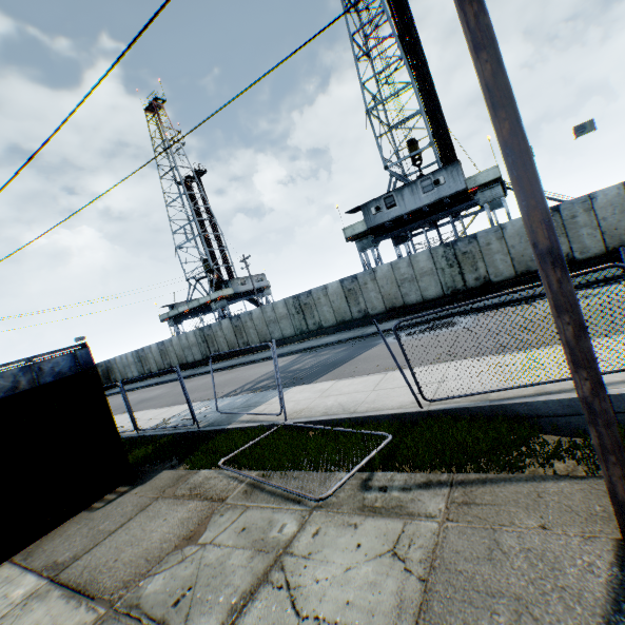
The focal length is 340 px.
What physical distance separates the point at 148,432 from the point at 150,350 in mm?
24594

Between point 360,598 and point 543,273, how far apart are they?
11.7ft

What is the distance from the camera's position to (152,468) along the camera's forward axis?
9611 millimetres

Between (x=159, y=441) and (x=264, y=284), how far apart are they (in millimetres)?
36604

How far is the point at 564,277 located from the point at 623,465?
170 cm

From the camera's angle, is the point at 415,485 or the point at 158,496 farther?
the point at 158,496

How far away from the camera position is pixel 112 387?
40547 mm

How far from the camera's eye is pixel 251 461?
7.62m

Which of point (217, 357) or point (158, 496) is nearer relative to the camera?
point (158, 496)

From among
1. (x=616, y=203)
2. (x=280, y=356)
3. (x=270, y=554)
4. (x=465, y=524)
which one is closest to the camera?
(x=465, y=524)

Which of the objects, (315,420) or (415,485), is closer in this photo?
(415,485)

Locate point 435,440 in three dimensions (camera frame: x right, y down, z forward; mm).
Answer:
(2151, 2226, 5919)

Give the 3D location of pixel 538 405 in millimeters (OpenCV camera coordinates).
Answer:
(3961, 1631, 5917)

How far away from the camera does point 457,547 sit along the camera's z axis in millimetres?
3593

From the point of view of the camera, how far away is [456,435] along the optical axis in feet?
18.5

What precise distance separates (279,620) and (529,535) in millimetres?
2659

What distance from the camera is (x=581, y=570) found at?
2950mm

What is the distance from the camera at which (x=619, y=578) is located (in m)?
2.80

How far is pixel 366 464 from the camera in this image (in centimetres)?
594

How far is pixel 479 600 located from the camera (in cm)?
301

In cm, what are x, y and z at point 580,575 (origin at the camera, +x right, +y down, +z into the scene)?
(229, 225, 291)

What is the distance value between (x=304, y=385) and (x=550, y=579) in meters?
9.65

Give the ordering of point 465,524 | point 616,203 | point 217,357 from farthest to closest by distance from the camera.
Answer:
point 217,357 > point 616,203 > point 465,524
